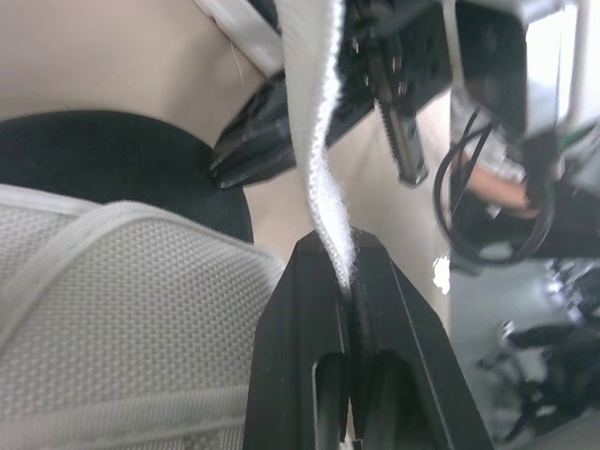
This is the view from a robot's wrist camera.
Input: Camera distance of the point at (412, 91)?
1. 28.2 centimetres
2. 10.0 centimetres
3. 20.0 centimetres
4. 14.1 centimetres
Output: 4. 14.1 centimetres
Input: In this picture, how far from the camera is the point at (378, 191)?
1. 28.4 centimetres
2. 13.8 centimetres
3. 58.5 centimetres
Output: 1. 28.4 centimetres
Input: The point at (246, 418) and the point at (419, 171): how much farther off is the second one?
1. 6.3 centimetres
2. 3.2 centimetres
3. 12.3 centimetres
4. 24.0 centimetres
Output: 3. 12.3 centimetres
Input: How far apart, point to point, are the point at (246, 418) and the point at (215, 16)?
1. 40.0 centimetres
2. 20.1 centimetres
Output: 2. 20.1 centimetres
Input: Is the point at (217, 259) farther from the camera than the point at (215, 16), or is it the other way around?
1. the point at (217, 259)
2. the point at (215, 16)
Output: 2. the point at (215, 16)
Input: Calculate the distance from the point at (52, 186) to the point at (217, 259).
1. 4.9 centimetres
2. 12.1 centimetres
3. 7.7 centimetres
4. 19.1 centimetres
Output: 1. 4.9 centimetres
